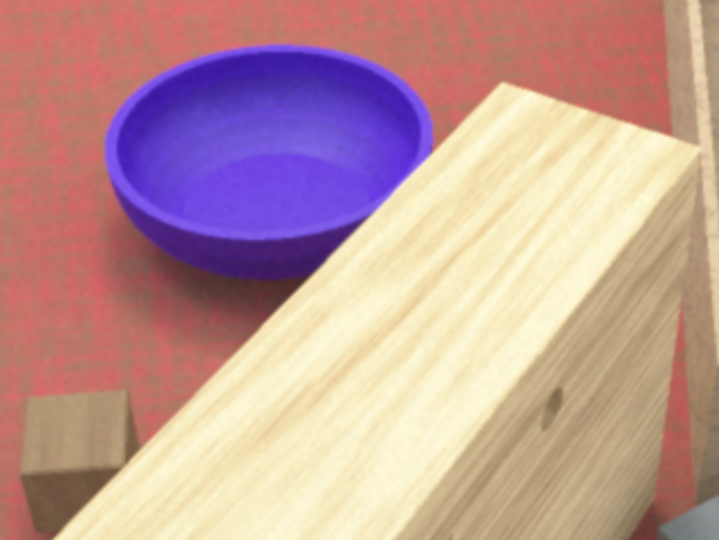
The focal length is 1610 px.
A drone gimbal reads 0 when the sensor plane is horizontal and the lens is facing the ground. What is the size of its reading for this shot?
Approx. 50°
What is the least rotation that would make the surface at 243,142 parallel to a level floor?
Approx. 37°
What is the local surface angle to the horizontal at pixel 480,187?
Approx. 0°
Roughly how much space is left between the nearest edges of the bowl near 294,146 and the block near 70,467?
Approx. 2.7 inches
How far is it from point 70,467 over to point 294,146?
Approx. 8.0 inches
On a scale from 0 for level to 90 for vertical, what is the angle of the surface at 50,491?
Approx. 90°
